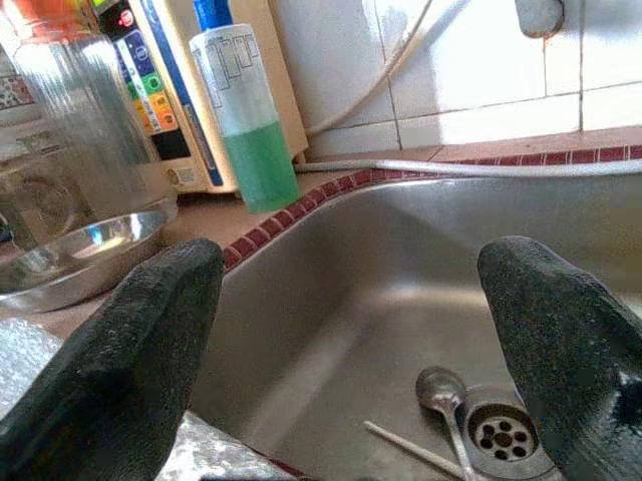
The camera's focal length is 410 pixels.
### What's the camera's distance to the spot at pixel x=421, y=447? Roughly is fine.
Roughly 31 cm

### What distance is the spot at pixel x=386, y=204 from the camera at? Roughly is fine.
Roughly 43 cm

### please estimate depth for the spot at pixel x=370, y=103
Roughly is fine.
Roughly 49 cm

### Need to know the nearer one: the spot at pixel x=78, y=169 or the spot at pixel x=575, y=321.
The spot at pixel x=575, y=321

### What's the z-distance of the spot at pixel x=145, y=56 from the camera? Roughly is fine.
Roughly 40 cm

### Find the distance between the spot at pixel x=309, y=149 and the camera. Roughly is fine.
Roughly 56 cm

